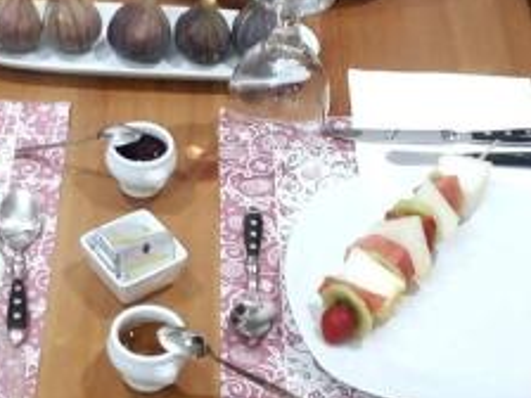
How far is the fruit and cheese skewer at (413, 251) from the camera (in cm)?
92.7
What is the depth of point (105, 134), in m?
1.04
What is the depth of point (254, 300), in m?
0.92
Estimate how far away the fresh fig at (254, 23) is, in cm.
111.3
